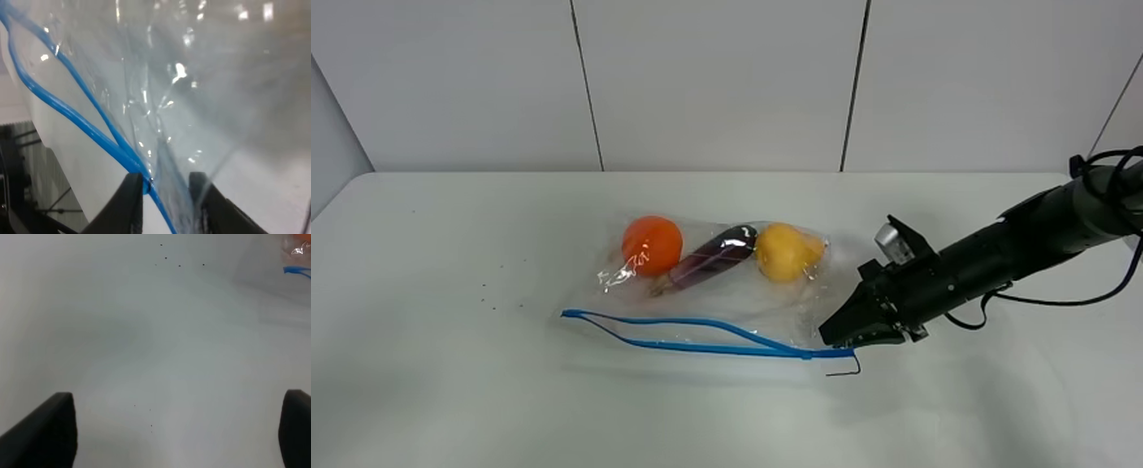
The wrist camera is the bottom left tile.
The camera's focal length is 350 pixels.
[INFO] TCP approach distance the bag located at 293,246: 388 mm
[INFO] the bag located at 293,246 L/R of the jaws: right
